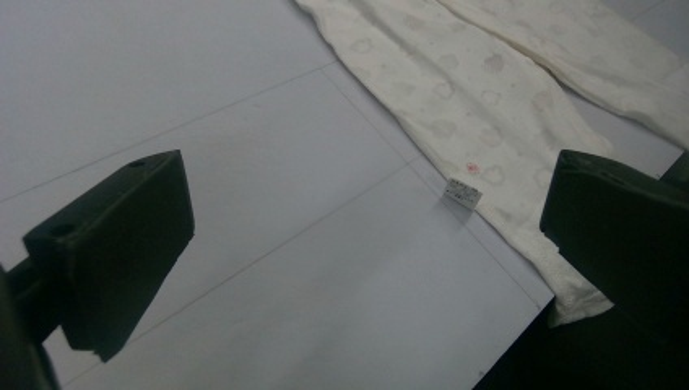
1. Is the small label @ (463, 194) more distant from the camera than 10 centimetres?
yes
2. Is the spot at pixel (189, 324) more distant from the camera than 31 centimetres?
no
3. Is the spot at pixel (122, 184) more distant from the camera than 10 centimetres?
no
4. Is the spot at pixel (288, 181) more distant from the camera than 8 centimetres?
yes
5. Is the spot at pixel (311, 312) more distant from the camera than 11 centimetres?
yes
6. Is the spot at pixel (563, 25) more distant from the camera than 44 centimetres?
no
